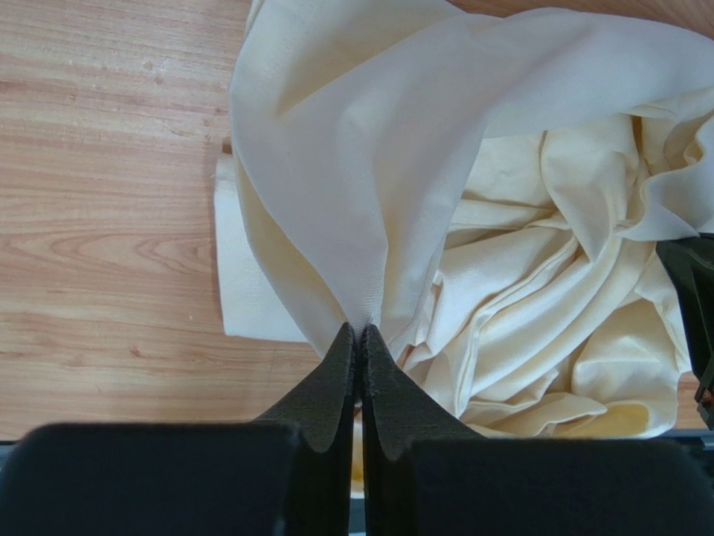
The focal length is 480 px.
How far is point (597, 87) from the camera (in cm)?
22.0
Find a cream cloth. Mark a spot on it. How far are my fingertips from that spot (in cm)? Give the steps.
Where the fingertips would meet: pixel (360, 334), depth ≈ 14.9 cm
Cream cloth: pixel (611, 158), depth ≈ 26.2 cm
Forward = object depth - fingertip depth = 26.2 - 14.9 = 11.3 cm
Right of the fingertips ≈ 13.7 cm
Down from the fingertips ≈ -8.1 cm
Distance = sqrt(forward^2 + right^2 + down^2) = sqrt(11.3^2 + 13.7^2 + (-8.1)^2) = 19.5 cm
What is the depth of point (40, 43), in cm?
20.4
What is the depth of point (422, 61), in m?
0.205
